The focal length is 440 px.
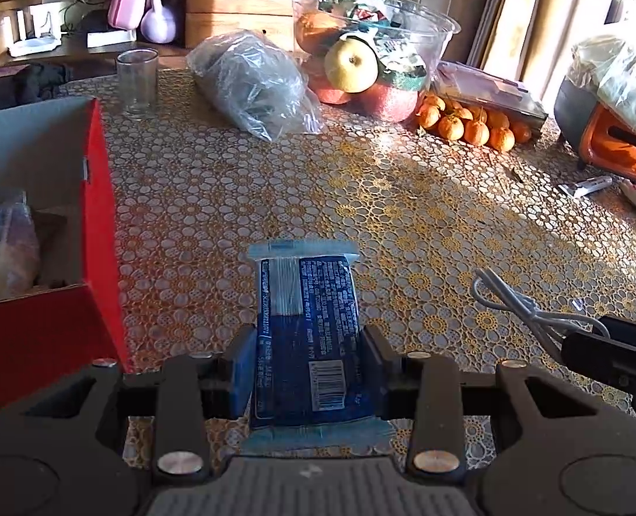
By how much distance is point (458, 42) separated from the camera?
1.535m

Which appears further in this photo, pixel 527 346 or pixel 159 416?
pixel 527 346

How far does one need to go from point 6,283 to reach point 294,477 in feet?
0.763

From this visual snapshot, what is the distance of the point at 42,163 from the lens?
1.073ft

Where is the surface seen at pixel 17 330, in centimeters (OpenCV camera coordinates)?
(-15.2, 4.0, 18.3)

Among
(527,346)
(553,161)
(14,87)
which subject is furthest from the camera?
(553,161)

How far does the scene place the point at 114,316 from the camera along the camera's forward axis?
9.84 inches

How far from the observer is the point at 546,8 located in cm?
127.7

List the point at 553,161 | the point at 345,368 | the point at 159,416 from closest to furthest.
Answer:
the point at 159,416
the point at 345,368
the point at 553,161

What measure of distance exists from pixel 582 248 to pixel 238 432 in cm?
41.5

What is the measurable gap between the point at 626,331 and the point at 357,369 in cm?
12.8

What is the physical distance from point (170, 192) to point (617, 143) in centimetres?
61.6

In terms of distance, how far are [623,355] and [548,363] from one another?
0.198m

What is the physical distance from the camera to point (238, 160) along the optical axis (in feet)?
1.502

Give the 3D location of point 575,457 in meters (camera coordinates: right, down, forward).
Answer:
(0.042, 0.033, 0.057)

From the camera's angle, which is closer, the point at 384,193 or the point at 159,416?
the point at 159,416

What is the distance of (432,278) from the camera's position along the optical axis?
375 mm

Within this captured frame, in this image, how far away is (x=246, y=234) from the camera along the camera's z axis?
38.1 centimetres

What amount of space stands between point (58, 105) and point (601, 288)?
55.0 cm

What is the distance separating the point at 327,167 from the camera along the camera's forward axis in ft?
1.548

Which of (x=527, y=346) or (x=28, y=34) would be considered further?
(x=28, y=34)

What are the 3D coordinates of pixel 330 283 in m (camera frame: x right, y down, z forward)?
(0.005, 0.010, 0.169)

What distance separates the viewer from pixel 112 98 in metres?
0.528
